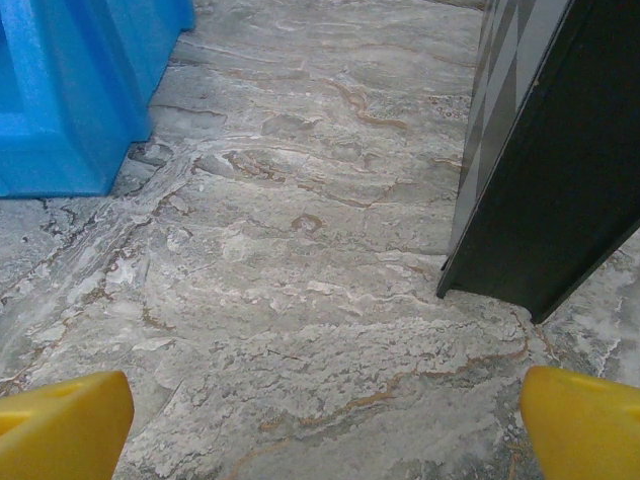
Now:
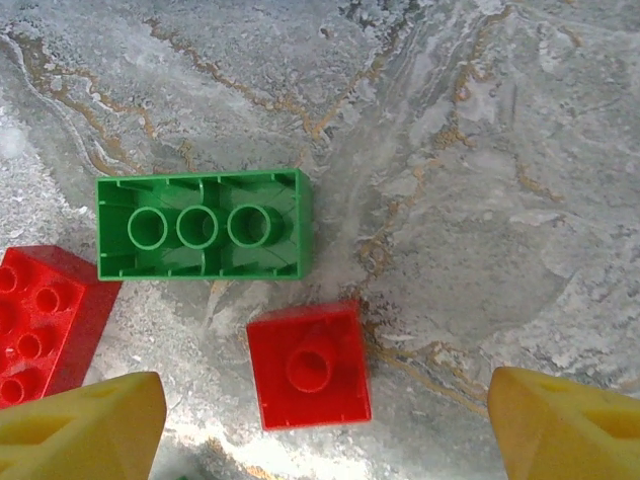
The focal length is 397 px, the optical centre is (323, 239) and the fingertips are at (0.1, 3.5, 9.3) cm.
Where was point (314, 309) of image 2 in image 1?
out of view
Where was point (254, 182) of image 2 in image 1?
out of view
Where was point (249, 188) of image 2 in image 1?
out of view
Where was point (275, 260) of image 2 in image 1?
out of view
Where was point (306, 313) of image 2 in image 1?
out of view
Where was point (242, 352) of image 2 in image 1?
out of view
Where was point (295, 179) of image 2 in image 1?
out of view
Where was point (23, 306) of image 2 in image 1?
out of view
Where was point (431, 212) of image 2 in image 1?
[71, 350]
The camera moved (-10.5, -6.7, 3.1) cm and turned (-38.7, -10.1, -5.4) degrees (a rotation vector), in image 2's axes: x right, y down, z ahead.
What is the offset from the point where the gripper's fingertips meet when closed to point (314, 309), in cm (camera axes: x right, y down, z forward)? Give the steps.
Match in image 1: out of view, so can't triangulate
Depth ≈ 12.3 cm
Right of the camera = (x - centre x) · depth / focal length = (314 - 323) · 12.3 / 397 = -0.3 cm
Down from the camera = (y - centre y) · depth / focal length = (309 - 239) · 12.3 / 397 = 2.2 cm
From the fingertips = (right, down, depth) - fingertips = (-0.3, 2.2, 12.3) - (0.1, 3.5, 9.3) = (-0.4, -1.3, 3.0) cm
Between the fingers? no
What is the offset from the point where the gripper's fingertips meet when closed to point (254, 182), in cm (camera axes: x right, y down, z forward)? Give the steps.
Match in image 1: out of view, so can't triangulate
Depth ≈ 12.8 cm
Right of the camera = (x - centre x) · depth / focal length = (254 - 323) · 12.8 / 397 = -2.2 cm
Down from the camera = (y - centre y) · depth / focal length = (182 - 239) · 12.8 / 397 = -1.8 cm
From the fingertips = (right, down, depth) - fingertips = (-2.2, -1.8, 12.8) - (0.1, 3.5, 9.3) = (-2.3, -5.3, 3.5) cm
Between the fingers? no
